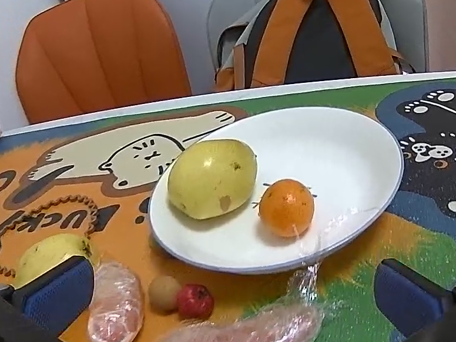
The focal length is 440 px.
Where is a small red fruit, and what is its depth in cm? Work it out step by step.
Pixel: (194, 301)
Opposite edges: (177, 301), (214, 301)
Size in pixels = 214 - 177 = 37 px
Real size: about 2.5 cm
Depth = focal length * real size / size in pixels = 440 * 2.5 / 37 = 29.7 cm
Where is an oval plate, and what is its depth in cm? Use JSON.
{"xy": [344, 156], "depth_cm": 37.6}
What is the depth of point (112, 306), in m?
0.29
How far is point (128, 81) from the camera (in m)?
1.19
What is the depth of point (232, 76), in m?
0.85
